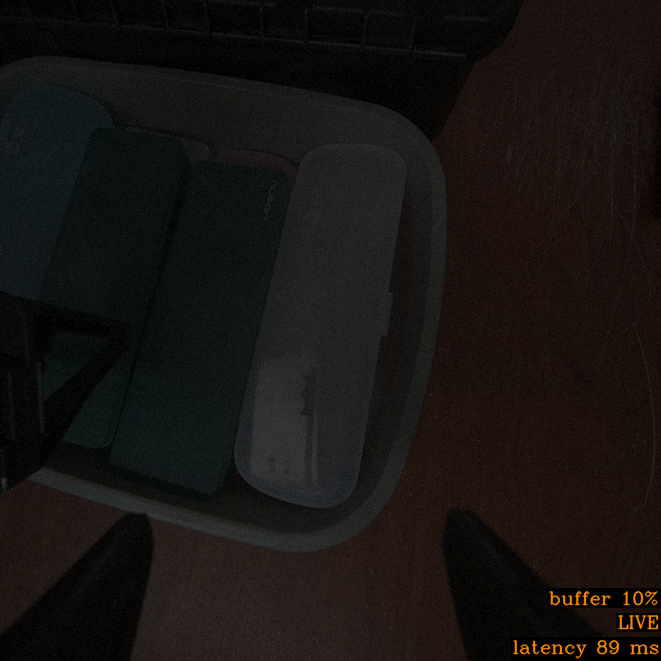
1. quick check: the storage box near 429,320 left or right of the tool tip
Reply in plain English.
Relative to the end effector, the storage box near 429,320 falls on the right.
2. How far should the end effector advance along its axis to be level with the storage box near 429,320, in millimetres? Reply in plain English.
Along where the gripper points, the separation between its tips and the storage box near 429,320 is 126 mm.
